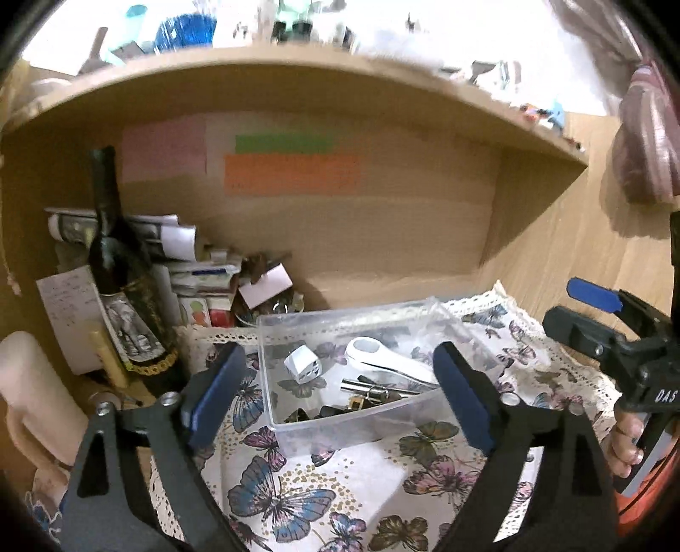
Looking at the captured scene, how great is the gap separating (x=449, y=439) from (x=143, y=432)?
293 millimetres

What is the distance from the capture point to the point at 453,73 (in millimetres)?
166

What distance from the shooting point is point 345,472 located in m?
0.20

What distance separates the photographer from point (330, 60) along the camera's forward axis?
134mm

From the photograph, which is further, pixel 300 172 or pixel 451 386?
pixel 300 172

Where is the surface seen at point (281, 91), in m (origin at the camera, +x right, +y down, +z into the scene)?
(-0.058, -0.182, 0.208)

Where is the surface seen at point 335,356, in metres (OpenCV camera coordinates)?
(-0.006, 0.116, 0.352)

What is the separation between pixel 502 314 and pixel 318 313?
0.39 meters

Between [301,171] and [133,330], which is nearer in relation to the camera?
[133,330]

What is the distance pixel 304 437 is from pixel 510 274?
0.48 m

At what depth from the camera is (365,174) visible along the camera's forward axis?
15.56 inches

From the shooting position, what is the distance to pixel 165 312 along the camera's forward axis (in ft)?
0.84

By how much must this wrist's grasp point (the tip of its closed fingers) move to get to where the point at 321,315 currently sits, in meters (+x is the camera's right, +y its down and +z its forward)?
(-0.024, 0.019, 0.203)

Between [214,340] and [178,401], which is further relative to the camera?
[214,340]

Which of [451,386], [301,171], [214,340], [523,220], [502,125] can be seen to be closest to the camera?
[451,386]

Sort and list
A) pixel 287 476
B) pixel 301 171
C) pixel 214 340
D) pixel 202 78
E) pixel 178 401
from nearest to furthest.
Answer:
1. pixel 178 401
2. pixel 202 78
3. pixel 287 476
4. pixel 214 340
5. pixel 301 171

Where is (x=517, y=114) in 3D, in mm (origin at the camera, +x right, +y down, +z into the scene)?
(183, -164, 184)

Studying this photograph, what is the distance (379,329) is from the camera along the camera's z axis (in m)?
0.41

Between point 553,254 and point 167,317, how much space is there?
0.60 meters

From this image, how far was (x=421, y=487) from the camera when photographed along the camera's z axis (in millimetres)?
182

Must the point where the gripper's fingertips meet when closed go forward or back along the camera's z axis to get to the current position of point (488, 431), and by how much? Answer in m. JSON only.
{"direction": "back", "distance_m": 0.073}

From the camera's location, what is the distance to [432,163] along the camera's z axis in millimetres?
413

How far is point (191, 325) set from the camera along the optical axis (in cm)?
28.9

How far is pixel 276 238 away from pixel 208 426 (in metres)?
0.36

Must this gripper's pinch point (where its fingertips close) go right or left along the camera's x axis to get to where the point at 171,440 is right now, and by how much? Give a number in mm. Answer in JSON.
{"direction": "left", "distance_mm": 46}

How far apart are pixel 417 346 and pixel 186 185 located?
43.2 centimetres

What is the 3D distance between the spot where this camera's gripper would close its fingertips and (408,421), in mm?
168
